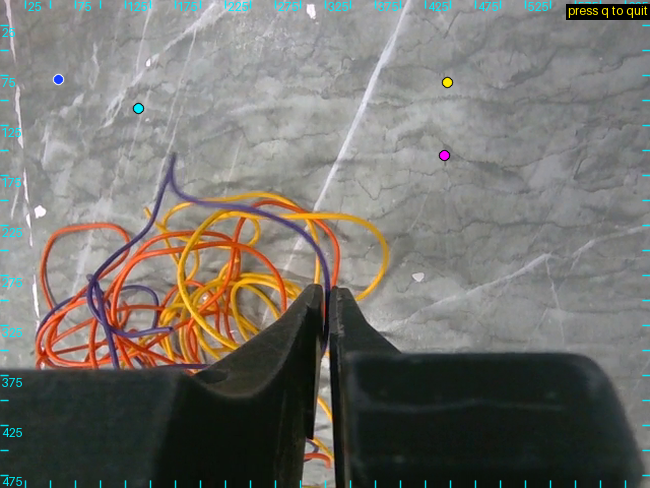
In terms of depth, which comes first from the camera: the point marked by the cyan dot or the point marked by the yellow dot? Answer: the point marked by the yellow dot
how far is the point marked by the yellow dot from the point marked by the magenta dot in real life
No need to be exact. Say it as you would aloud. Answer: twenty-five millimetres
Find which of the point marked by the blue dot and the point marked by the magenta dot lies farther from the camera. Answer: the point marked by the blue dot
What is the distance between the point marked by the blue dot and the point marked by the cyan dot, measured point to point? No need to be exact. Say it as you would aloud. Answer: fifty millimetres
